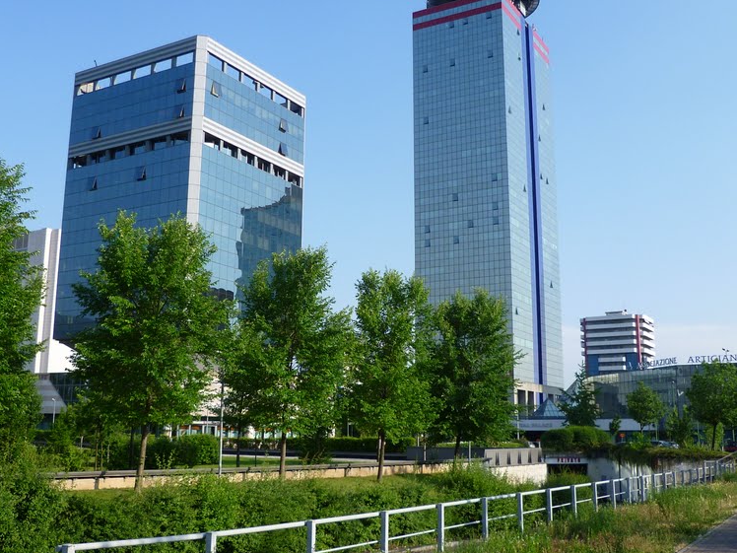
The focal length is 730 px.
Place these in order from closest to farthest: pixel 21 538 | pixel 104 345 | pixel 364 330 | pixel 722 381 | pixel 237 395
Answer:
pixel 21 538, pixel 104 345, pixel 237 395, pixel 364 330, pixel 722 381

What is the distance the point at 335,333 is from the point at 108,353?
36.4 feet

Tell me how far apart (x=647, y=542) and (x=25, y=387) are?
1883 centimetres

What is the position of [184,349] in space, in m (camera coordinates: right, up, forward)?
(-5.85, -2.33, 22.92)

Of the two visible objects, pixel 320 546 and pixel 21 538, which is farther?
pixel 320 546

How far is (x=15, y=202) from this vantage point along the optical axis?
21.6 meters

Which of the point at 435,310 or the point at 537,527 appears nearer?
the point at 537,527

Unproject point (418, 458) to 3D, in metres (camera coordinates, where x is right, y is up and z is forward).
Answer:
(3.32, -12.36, 49.78)

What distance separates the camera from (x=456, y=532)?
66.0 ft

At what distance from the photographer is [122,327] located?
73.9 ft

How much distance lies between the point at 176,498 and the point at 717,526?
12.9m

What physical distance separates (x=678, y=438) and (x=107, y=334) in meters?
53.8

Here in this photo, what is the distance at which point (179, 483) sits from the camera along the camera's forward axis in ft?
51.3

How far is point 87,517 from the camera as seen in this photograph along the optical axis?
528 inches

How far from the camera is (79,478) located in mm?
24730

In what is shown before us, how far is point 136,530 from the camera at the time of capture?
13750 mm

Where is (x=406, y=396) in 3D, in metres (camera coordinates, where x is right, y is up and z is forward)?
(1.74, -5.62, 34.28)

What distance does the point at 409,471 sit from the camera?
3817cm

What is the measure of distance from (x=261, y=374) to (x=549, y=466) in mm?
38006

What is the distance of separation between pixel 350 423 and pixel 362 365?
3.31m

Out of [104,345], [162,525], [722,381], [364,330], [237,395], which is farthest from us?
[722,381]

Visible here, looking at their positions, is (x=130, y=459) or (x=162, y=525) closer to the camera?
(x=162, y=525)

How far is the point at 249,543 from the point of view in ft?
49.4
